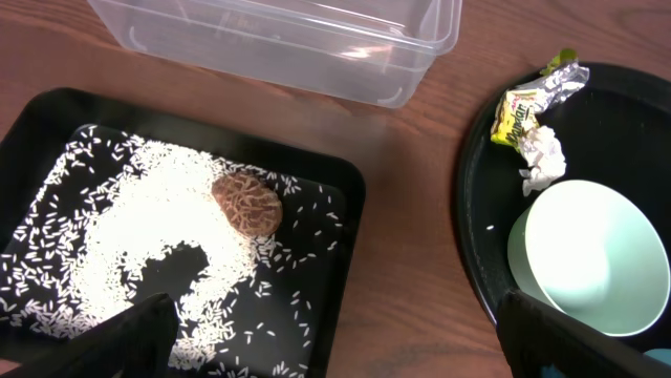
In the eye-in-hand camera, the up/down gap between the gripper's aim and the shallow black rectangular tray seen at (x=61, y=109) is 0.8 centimeters up.
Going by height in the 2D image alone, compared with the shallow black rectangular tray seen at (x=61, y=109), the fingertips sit lower.
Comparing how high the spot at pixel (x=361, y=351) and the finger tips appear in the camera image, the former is lower.
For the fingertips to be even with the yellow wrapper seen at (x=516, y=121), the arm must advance 24.9 centimeters.
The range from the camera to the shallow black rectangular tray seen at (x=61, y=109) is 28.0 centimeters.
